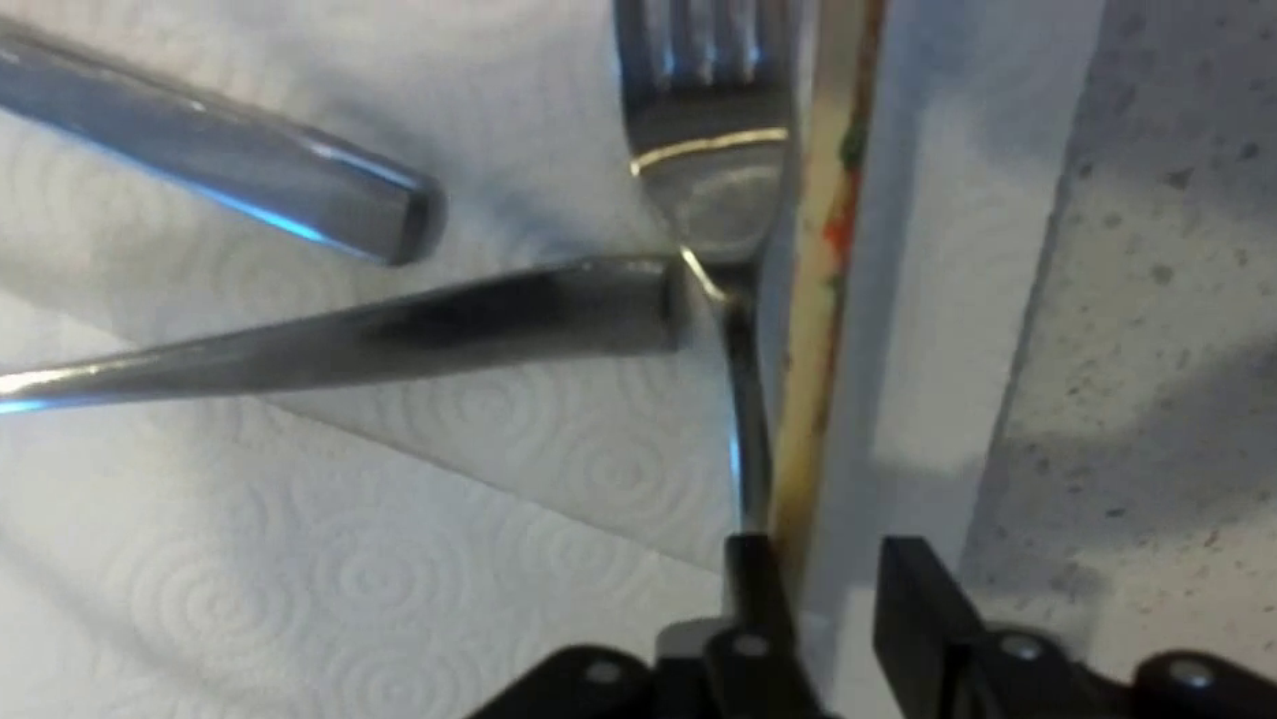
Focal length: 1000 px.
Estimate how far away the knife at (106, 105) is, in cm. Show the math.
Real size ≈ 1.3 cm
Edge pixels: (91, 144), (124, 61)
Apparent size = √((124 − 91)² + (144 − 61)²) = 89 px
Distance = focal length × real size ÷ apparent size = 1000 × 1.3 ÷ 89 = 14.6 cm
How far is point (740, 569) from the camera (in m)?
0.153
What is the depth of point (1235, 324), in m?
0.181
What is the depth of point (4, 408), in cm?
17.2
